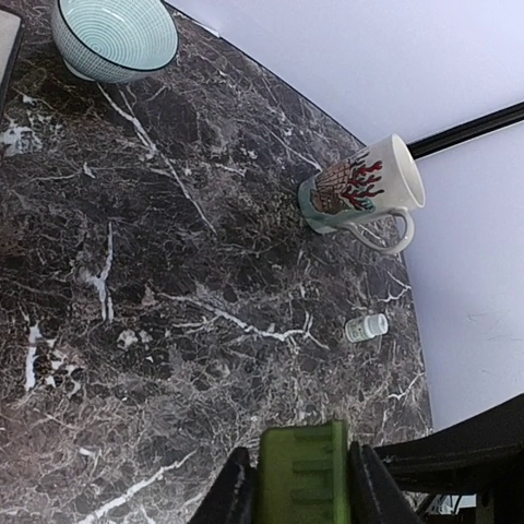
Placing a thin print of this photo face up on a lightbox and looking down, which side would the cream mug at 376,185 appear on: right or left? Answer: right
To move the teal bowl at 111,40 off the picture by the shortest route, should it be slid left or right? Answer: left
